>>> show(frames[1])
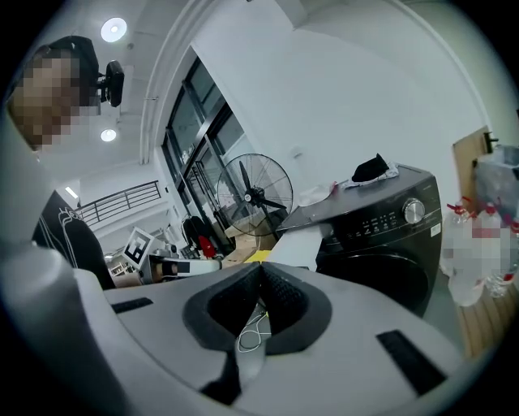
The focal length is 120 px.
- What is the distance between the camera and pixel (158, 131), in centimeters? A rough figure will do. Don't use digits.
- Three hundred eleven centimetres.
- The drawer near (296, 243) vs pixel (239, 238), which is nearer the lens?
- The drawer near (296, 243).
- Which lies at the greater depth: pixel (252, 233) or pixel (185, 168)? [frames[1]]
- Pixel (185, 168).
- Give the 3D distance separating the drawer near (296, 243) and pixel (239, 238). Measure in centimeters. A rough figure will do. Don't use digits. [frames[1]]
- One hundred forty-eight centimetres.
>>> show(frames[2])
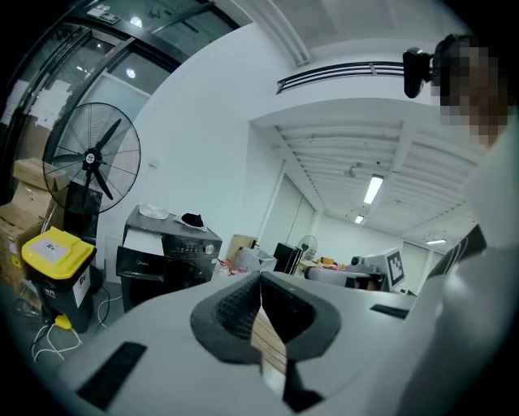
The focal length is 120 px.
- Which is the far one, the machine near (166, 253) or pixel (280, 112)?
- Pixel (280, 112).
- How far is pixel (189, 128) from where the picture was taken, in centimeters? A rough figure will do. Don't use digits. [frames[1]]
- Two hundred sixty-three centimetres.
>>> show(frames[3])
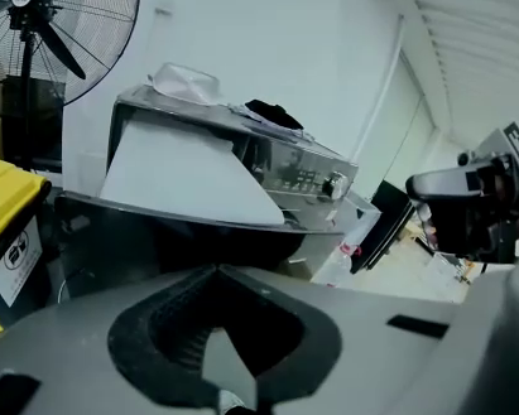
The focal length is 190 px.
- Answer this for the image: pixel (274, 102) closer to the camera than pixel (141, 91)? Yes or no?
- No.
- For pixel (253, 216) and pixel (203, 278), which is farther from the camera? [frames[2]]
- Pixel (253, 216).
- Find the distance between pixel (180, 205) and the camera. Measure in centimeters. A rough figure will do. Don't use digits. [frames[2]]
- One hundred twenty-four centimetres.
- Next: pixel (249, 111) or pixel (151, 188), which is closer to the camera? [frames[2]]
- Pixel (151, 188).
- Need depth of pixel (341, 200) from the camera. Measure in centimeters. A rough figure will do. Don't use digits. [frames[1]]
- Forty-four centimetres.
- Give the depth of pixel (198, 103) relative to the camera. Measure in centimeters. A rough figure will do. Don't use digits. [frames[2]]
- One hundred seven centimetres.
